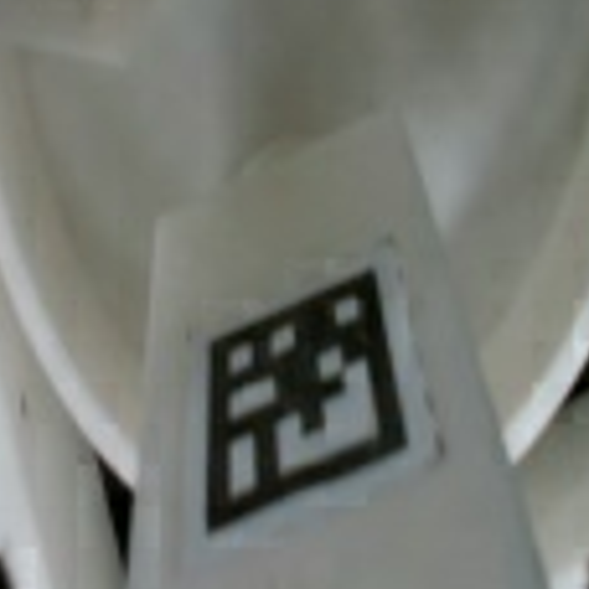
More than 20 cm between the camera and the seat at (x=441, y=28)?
no
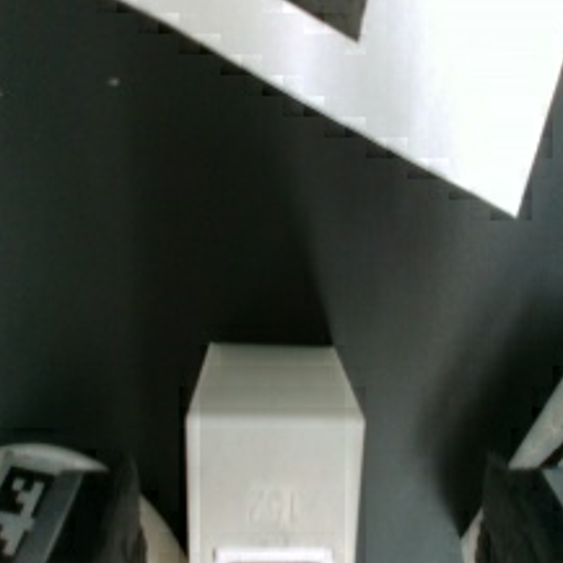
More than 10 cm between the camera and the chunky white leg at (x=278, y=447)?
no
